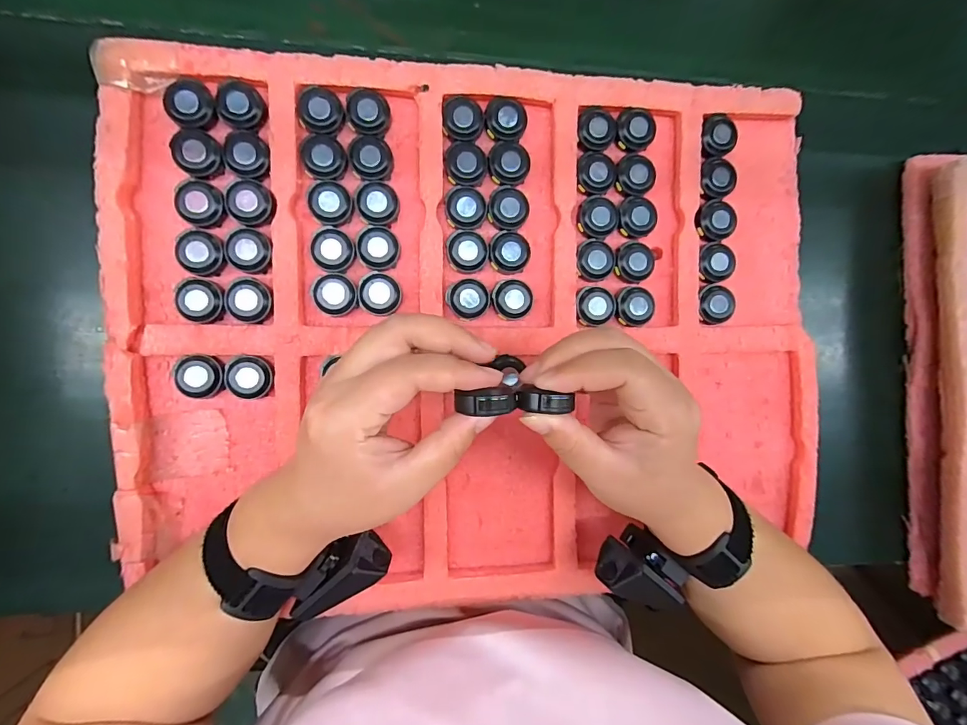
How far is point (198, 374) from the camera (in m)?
0.280
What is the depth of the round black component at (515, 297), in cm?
31.6
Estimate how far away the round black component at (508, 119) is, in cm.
31.0
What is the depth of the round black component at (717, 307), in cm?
33.4
